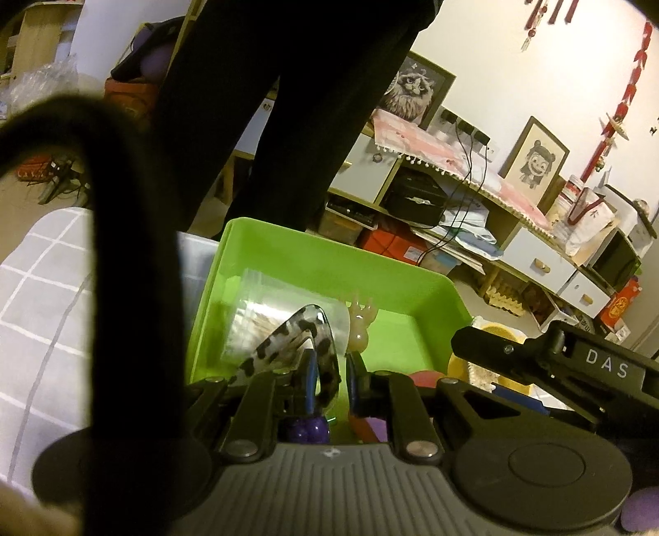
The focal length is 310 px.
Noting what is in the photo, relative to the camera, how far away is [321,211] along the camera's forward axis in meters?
1.050

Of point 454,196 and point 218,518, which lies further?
point 454,196

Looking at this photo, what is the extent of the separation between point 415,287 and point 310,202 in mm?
304

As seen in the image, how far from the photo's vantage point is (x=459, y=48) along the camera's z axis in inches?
31.60

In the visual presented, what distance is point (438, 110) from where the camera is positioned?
97.6 cm

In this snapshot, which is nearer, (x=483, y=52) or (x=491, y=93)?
(x=483, y=52)

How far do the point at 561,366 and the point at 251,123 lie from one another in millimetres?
911

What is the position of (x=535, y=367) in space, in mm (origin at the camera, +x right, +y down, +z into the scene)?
(89, 36, 108)

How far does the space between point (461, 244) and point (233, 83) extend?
34.71 inches

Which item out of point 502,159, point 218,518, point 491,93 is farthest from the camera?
point 502,159

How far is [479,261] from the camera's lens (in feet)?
3.481

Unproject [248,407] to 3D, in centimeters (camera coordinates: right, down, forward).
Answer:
(-2.2, 3.3, 7.6)

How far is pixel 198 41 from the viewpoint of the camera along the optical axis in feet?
0.969

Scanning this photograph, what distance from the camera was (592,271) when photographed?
1.066m

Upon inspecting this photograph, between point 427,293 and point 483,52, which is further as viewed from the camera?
point 483,52

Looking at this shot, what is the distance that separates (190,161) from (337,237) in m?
0.692

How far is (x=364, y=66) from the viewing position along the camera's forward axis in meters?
0.374

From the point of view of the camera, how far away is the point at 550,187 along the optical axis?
1113 millimetres

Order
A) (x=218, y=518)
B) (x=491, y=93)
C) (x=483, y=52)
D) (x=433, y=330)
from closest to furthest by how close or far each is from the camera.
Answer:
(x=218, y=518) → (x=433, y=330) → (x=483, y=52) → (x=491, y=93)

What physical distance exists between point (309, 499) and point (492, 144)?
1355 mm

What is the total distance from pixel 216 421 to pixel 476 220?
1.127 m

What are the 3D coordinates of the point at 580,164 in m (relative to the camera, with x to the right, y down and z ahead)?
(1.219, -0.591, 1.035)

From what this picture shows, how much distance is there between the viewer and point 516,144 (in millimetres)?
1029
